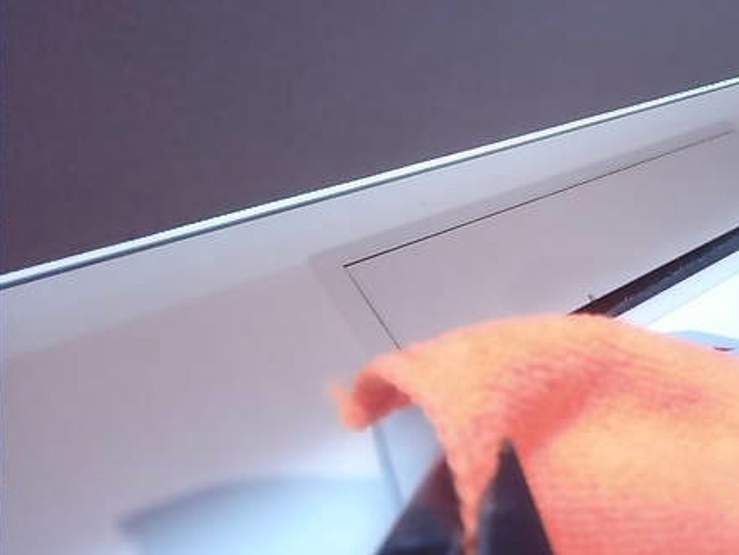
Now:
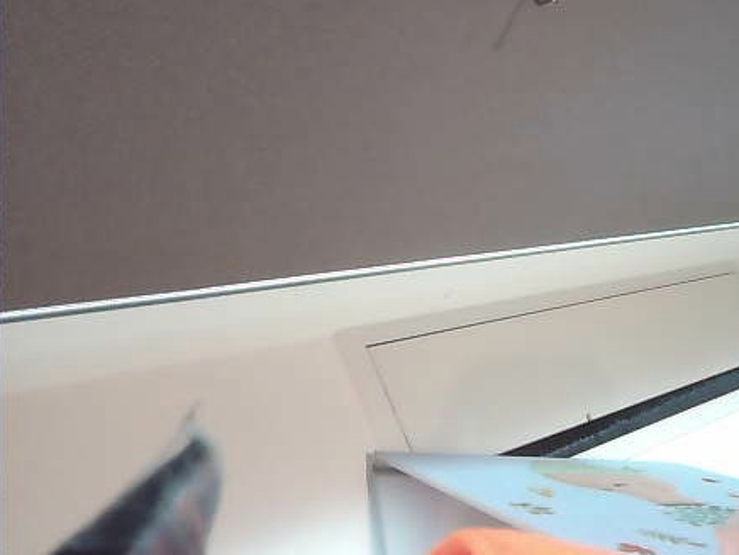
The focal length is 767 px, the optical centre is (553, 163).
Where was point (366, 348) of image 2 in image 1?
[345, 268]
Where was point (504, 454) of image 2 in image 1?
hidden
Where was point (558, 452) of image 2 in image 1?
hidden
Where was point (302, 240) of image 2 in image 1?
[246, 167]
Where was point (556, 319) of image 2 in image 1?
[545, 207]
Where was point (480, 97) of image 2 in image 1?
out of view
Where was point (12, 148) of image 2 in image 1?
out of view
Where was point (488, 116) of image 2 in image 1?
out of view
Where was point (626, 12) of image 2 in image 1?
out of view
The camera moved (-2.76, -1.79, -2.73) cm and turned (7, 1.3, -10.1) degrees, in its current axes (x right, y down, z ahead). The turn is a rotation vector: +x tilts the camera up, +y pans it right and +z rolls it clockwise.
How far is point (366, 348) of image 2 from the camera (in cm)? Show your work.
Same point in image 1: (345, 268)
Lens distortion: small
With the camera's turn undone = (345, 268) rotated by (-7, -1.3, 10.1) degrees = (297, 325)
Disparity in x = 297 - 366 = -69 px
Pixels from centre = 297 - 553 = -256 px
Depth = (focal length × move right - pixels from centre × move ahead) / disparity = (767 × (-2.76) - (-256) × (-2.73)) / (-69) = (-2116.92 - 698.88) / (-69) = -2815.8 / (-69) = 40.8 cm
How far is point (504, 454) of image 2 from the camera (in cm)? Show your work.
Same point in image 1: hidden, so can't triangulate
Depth by eye ≈ 41.1 cm
